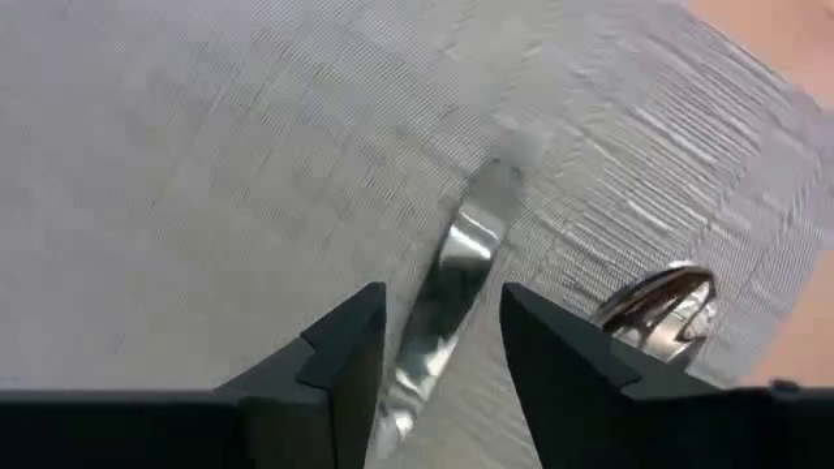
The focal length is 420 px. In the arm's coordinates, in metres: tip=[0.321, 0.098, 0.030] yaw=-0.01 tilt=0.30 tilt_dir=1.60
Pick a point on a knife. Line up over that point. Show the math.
Knife: at (448, 306)
Going straight down, the gripper lands at: (447, 282)
Offset right in the picture: about 0.000 m
Offset up in the picture: about -0.009 m
Picture right, in the arm's axes = (cos(yaw), sin(yaw)) = (cos(-0.01), sin(-0.01)) = (1.000, -0.010)
Picture up, in the arm's axes = (-sin(yaw), cos(yaw)) = (0.010, 1.000)
Move = offset right * picture right + offset up * picture up = 0.000 * (1.000, -0.010) + (-0.009) * (0.010, 1.000) = (0.000, -0.009) m
New position = tip + move = (0.321, 0.098) + (0.000, -0.009) = (0.321, 0.089) m
Distance to move = sqrt(0.000^2 + (-0.009)^2) = 0.009 m
Lined up already (within 0.02 m)? 0.009 < 0.02, so yes
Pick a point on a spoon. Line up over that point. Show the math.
Spoon: at (658, 313)
Going straight down, the gripper lands at: (447, 282)
Offset right in the picture: about 0.063 m
Offset up in the picture: about -0.006 m
Picture right, in the arm's axes = (cos(yaw), sin(yaw)) = (cos(-0.01), sin(-0.01)) = (1.000, -0.010)
Picture up, in the arm's axes = (-sin(yaw), cos(yaw)) = (0.010, 1.000)
Move = offset right * picture right + offset up * picture up = 0.063 * (1.000, -0.010) + (-0.006) * (0.010, 1.000) = (0.063, -0.007) m
New position = tip + move = (0.321, 0.098) + (0.063, -0.007) = (0.384, 0.091) m
Distance to move = sqrt(0.063^2 + (-0.007)^2) = 0.063 m
Lined up already (within 0.02 m)? 0.063 >= 0.02, so no
